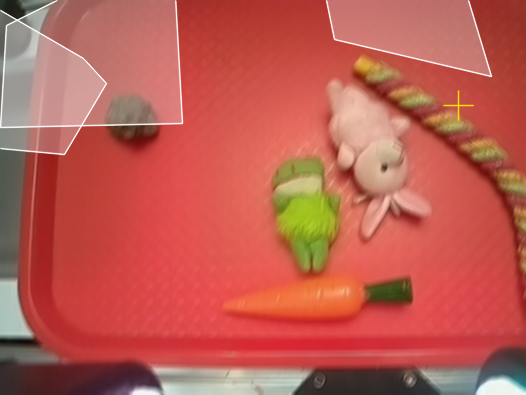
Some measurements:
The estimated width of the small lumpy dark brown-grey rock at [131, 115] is 3 centimetres.
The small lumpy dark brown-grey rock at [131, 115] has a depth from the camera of 28 centimetres.
